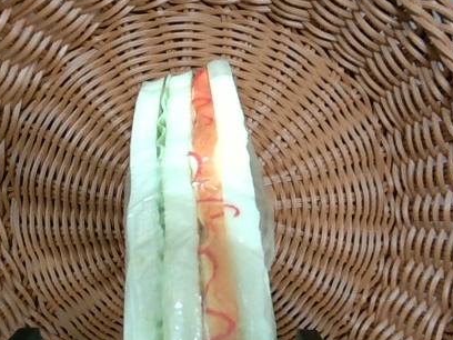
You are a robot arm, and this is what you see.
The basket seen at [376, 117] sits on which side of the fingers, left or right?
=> Pretty sure it's right.
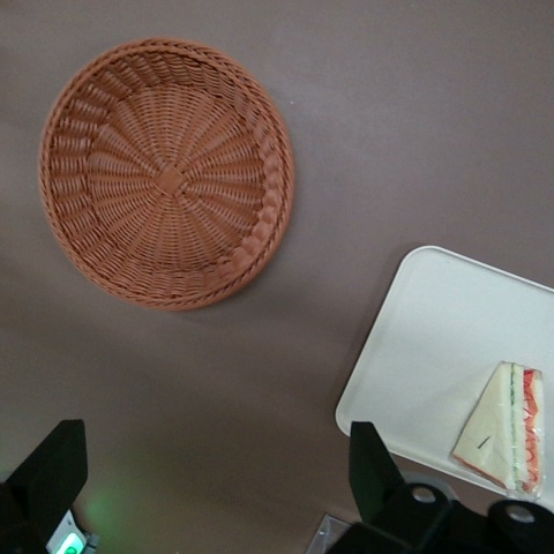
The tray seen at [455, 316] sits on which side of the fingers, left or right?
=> Pretty sure it's right.
